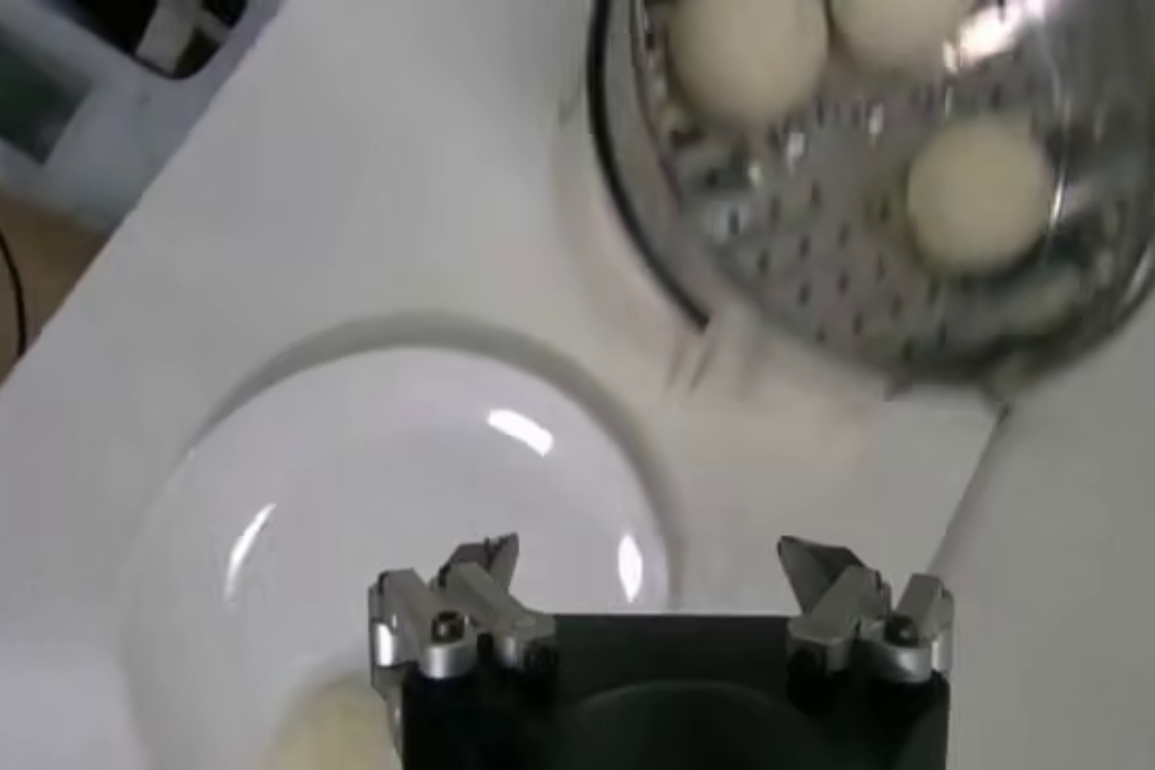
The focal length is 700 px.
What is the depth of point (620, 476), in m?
0.473
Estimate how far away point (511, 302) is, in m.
0.457
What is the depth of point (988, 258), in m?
0.353
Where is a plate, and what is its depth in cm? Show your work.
Position in the image: (413, 450)
Edge pixels: (122, 626), (613, 441)
Size in the image = √((613 − 122)² + (626 − 441)²) = 525 px
Physical size ≈ 30.6 cm
Depth = focal length × physical size / size in the image = 700 × 30.6 / 525 = 40.8 cm
